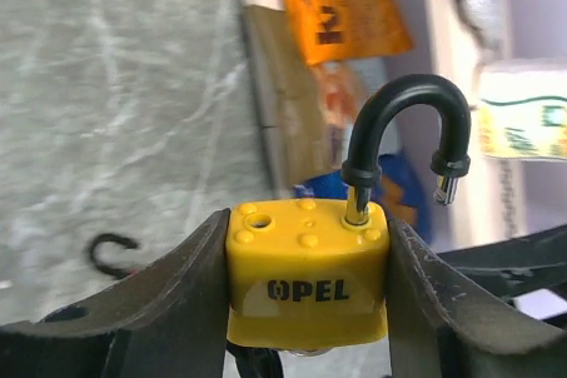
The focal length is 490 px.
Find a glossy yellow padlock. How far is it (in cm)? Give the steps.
Pixel: (307, 277)
Endpoints: (308, 198), (308, 352)
Size in pixels = 352 − 198 = 154 px
Actual size ≈ 4.3 cm
Depth = focal length × actual size ÷ size in pixels = 490 × 4.3 ÷ 154 = 13.7 cm
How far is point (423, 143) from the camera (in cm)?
77.6
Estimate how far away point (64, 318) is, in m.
0.070
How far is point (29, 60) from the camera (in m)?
0.345
